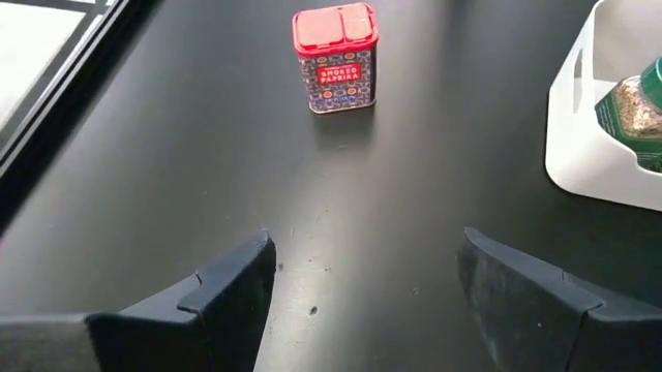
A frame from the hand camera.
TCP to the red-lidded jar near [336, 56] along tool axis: 0.190 m
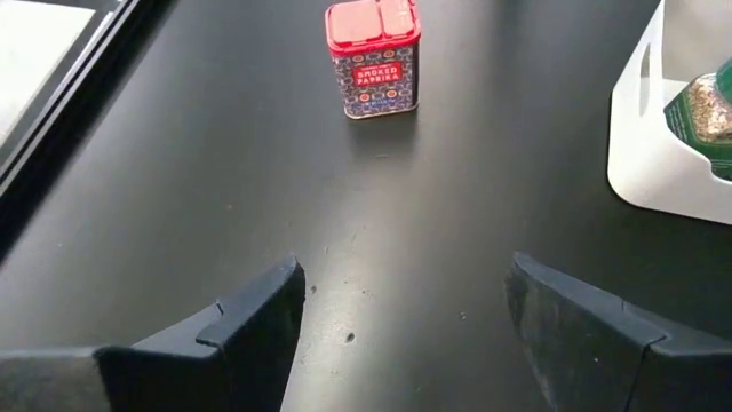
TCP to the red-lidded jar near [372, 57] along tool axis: 0.191 m
